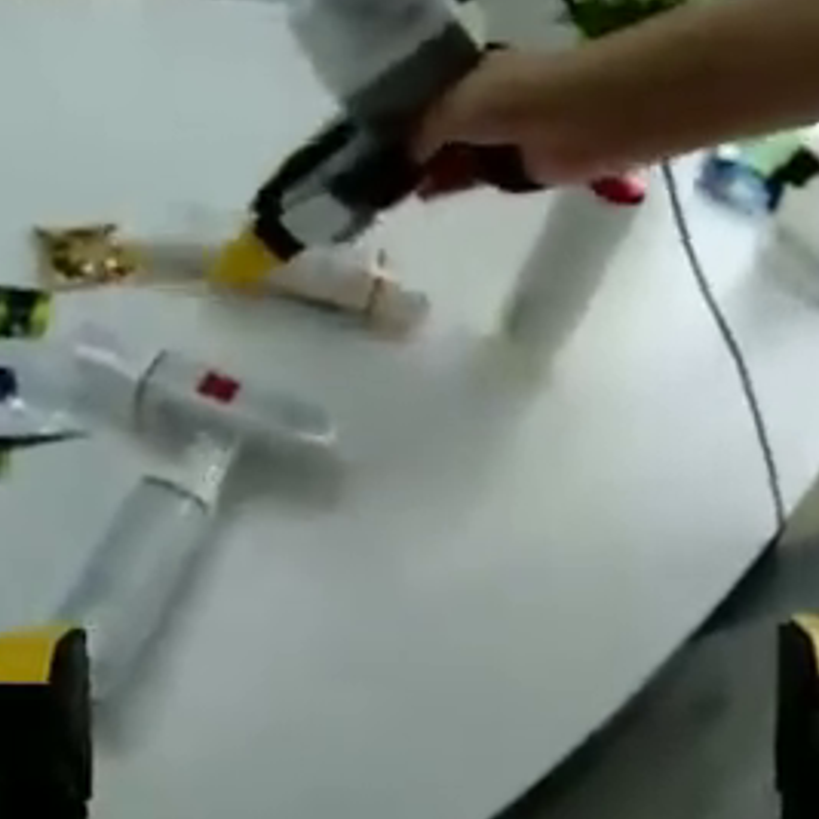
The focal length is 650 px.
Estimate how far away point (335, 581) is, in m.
0.240
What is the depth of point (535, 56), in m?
0.249
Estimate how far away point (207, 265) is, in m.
0.361
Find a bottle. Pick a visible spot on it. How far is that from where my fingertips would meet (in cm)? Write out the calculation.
Where the fingertips would meet: at (401, 607), depth ≈ 12.4 cm
Bottle: at (590, 216), depth ≈ 33.5 cm
Forward = object depth - fingertip depth = 33.5 - 12.4 = 21.1 cm
Right of the fingertips ≈ 9.7 cm
Down from the fingertips ≈ -12.6 cm
Distance = √(forward² + right² + down²) = √(21.1² + 9.7² + (-12.6)²) = 26.4 cm
